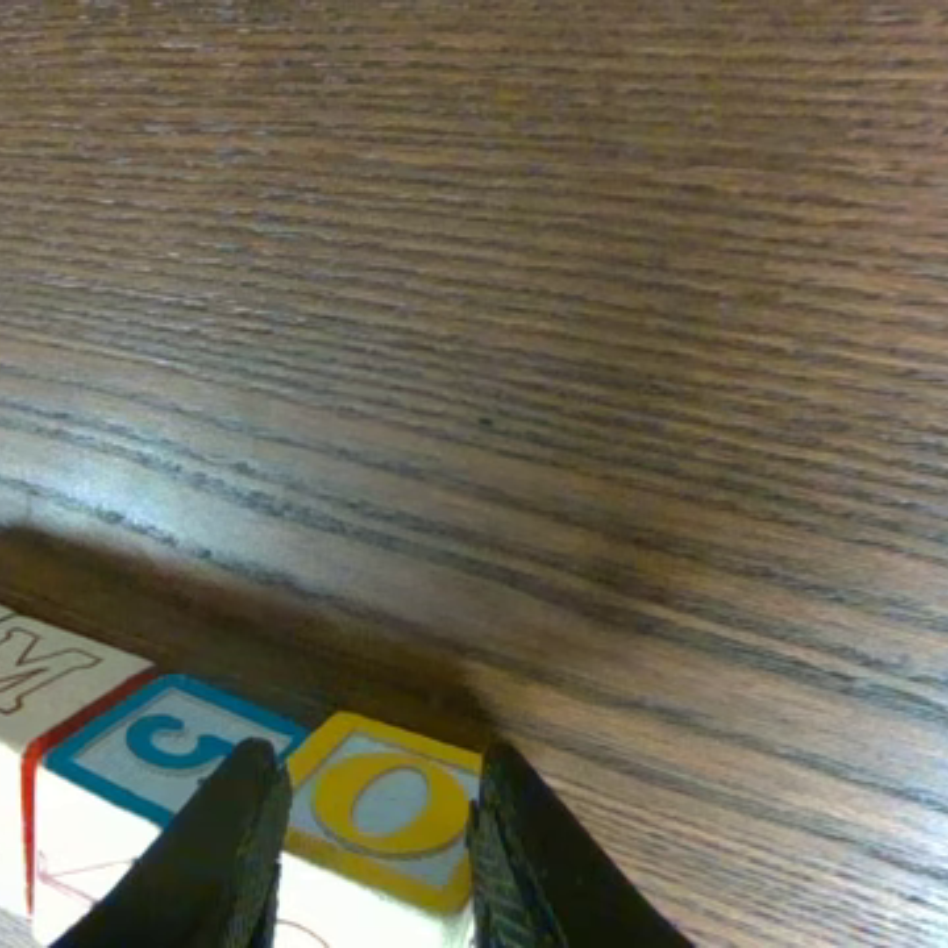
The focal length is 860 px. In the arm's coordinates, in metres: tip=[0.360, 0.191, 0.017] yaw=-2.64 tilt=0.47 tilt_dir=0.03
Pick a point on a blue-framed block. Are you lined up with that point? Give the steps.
Blue-framed block: pixel (164, 749)
Where the gripper would land: (451, 684)
Gap right in the picture ≈ -0.036 m
Gap up in the picture ≈ -0.010 m
Picture right, in the arm's axes = (cos(yaw), sin(yaw)) = (cos(-2.64), sin(-2.64)) = (-0.877, -0.481)
Picture up, in the arm's axes = (-sin(yaw), cos(yaw)) = (0.481, -0.877)
Move = gap right * picture right + gap up * picture up = -0.036 * (-0.877, -0.481) + (-0.010) * (0.481, -0.877) = (0.027, 0.026) m
New position = tip + move = (0.360, 0.191) + (0.027, 0.026) = (0.387, 0.217) m
Length of the move = sqrt(0.027^2 + 0.026^2) = 0.037 m
Lined up (within 0.02 m)? 0.037 >= 0.02, so no
